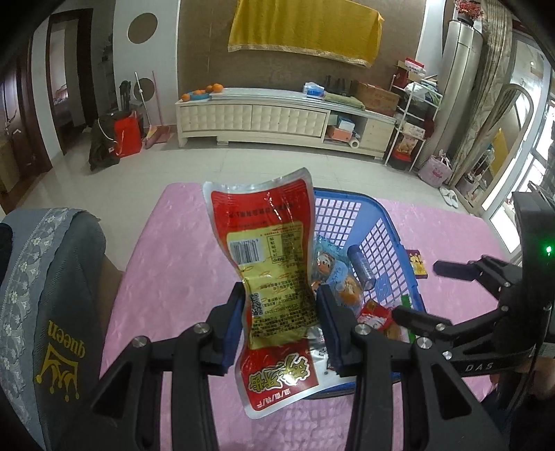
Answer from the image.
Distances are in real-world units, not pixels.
[request] Can you measure point (186, 79) to point (242, 104)?
[reply] 0.65 metres
[request] How far away does point (186, 79) sit from the point where this was shot?
[reply] 1.26 metres
[request] How far is point (234, 326) from where the picture was taken?
[reply] 0.09 metres
[request] quick check: point (429, 300) or point (251, 137) closer to cam?
[reply] Point (429, 300)
